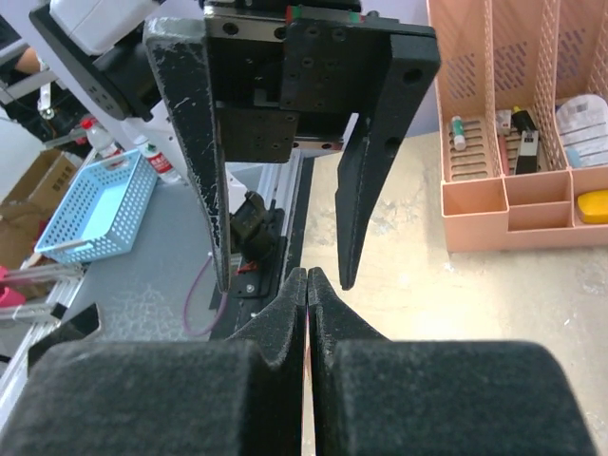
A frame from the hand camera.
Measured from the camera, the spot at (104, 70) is 40 cm away.
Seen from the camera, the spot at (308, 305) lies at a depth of 10 cm.
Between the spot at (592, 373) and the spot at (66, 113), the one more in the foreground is the spot at (592, 373).
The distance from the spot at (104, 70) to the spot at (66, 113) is 144 cm.
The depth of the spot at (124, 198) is 86 cm.
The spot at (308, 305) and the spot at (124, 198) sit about 87 cm from each other.
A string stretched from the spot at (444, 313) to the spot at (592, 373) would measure 18 cm.
